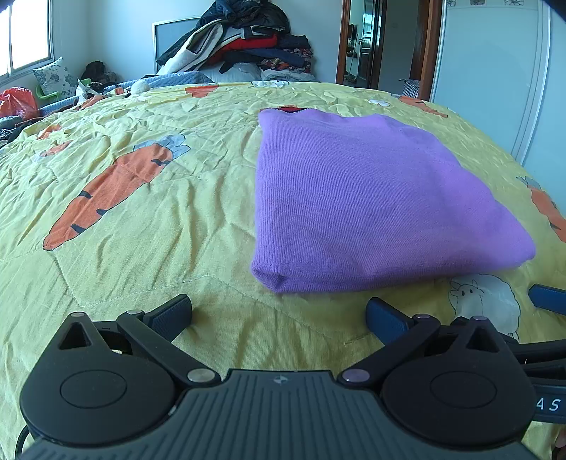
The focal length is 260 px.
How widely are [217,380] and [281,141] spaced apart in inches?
9.13

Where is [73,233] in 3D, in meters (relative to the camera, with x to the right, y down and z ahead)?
(-0.189, -0.004, 0.186)

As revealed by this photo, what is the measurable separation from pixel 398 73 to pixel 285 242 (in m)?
4.013

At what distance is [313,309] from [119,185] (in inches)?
9.23

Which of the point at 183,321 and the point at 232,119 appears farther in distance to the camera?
the point at 232,119

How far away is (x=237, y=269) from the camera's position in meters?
0.167

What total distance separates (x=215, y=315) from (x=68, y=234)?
171mm

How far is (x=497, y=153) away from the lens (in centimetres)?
38.2

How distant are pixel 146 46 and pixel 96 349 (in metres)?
2.957

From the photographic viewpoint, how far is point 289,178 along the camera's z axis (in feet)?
0.653

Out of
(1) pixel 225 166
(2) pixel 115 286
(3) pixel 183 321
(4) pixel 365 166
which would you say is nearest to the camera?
(3) pixel 183 321

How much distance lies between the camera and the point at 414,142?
0.282 meters

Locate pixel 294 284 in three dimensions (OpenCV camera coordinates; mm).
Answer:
(8, 26, 148)

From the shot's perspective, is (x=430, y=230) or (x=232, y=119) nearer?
(x=430, y=230)

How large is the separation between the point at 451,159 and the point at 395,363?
0.278 metres

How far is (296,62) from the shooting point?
5.553 feet

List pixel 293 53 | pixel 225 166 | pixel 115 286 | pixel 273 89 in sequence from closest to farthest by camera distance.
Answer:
1. pixel 115 286
2. pixel 225 166
3. pixel 273 89
4. pixel 293 53

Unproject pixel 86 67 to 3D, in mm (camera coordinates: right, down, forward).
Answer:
(-2082, -1818, 1775)

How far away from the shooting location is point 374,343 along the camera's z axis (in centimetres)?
12.8

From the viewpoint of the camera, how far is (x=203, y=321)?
0.455ft

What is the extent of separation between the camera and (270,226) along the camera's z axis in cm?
15.7

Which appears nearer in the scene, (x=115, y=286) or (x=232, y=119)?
(x=115, y=286)

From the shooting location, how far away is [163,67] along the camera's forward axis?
1802 millimetres
